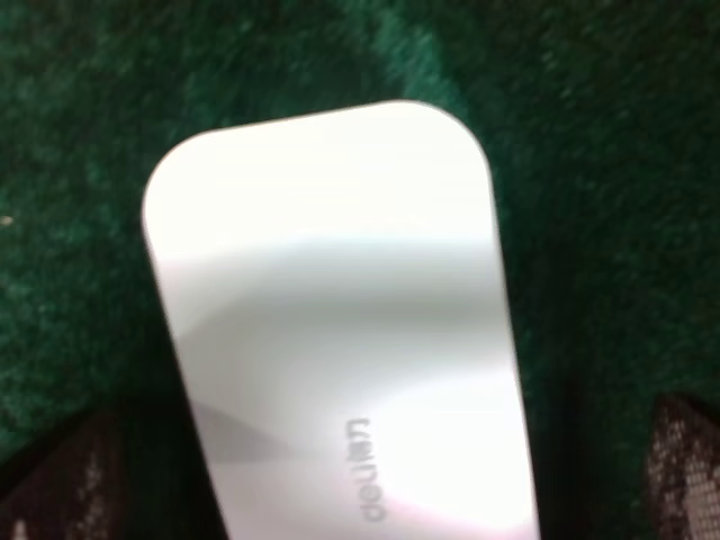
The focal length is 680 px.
[request] Looking at this photo, is the surface at [368, 141] or the surface at [525, 237] farther from where the picture was taken? Answer in a sentence.
[reply] As for the surface at [368, 141] and the surface at [525, 237], the farther away is the surface at [525, 237].
[request] Looking at this photo, is the surface at [261, 216] or the surface at [613, 470] farther from where the picture was taken? Answer in a sentence.
[reply] As for the surface at [261, 216] and the surface at [613, 470], the farther away is the surface at [613, 470].
[request] Quick check: how far is the surface at [613, 470] from the surface at [261, 216]? Answer in a sentence.
[reply] The straight-line distance between the surface at [613, 470] and the surface at [261, 216] is 4.0in.
[request] How far into the scene is the surface at [356, 20], counting from the camera? Answer in a sentence.
[reply] The range from the camera to the surface at [356, 20] is 5.1in.
